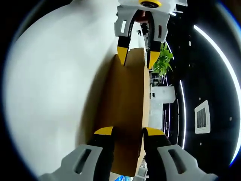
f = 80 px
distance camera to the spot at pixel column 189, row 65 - 2.5 meters
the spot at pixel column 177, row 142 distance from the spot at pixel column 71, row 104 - 5.5 meters
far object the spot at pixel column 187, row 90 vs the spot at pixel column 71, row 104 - The spot at pixel column 187, row 90
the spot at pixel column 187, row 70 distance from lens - 2.8 meters
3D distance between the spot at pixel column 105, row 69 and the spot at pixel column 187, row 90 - 4.1 meters
